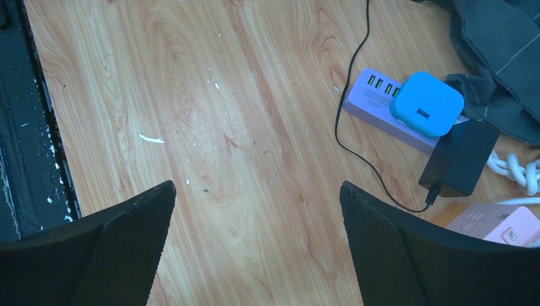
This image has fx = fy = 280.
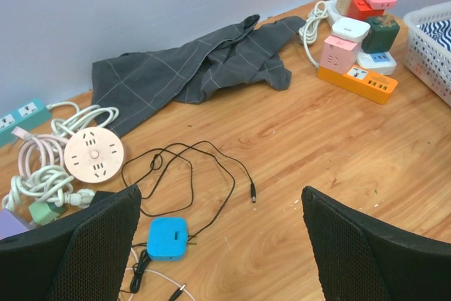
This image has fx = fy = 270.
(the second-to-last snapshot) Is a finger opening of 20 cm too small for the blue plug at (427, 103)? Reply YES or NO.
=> NO
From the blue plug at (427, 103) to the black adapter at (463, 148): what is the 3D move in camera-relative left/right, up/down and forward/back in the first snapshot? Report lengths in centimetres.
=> 1.4 cm right, 4.8 cm down, 3.4 cm back
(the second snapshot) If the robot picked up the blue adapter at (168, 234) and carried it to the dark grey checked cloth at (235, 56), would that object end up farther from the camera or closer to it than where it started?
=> farther
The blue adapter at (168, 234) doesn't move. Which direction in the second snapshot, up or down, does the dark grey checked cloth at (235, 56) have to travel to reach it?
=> down
